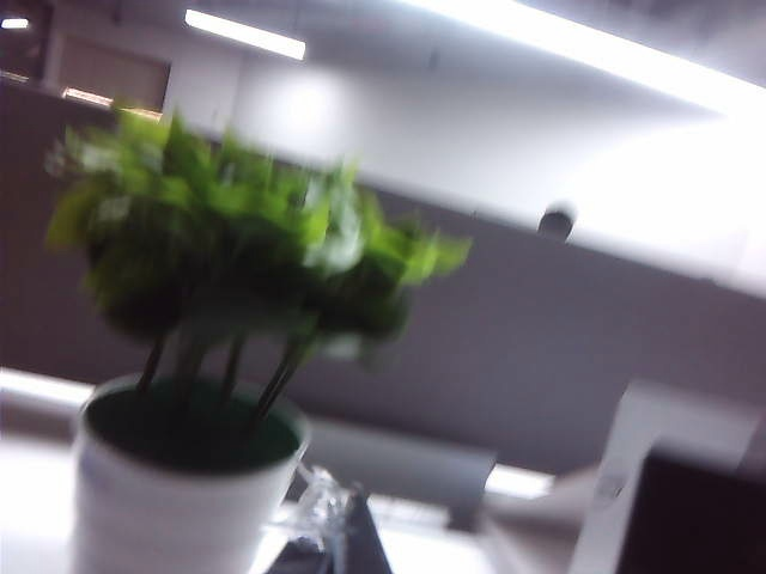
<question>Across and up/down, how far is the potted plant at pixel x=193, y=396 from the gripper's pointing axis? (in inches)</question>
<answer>The gripper should go 5.9 in to the left and 8.0 in down.</answer>
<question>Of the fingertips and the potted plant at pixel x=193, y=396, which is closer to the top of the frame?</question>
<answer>The potted plant at pixel x=193, y=396 is nearer the top of the frame than the fingertips.</answer>
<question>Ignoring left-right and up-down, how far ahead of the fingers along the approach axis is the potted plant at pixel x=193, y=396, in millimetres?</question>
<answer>Close to 269 mm.</answer>
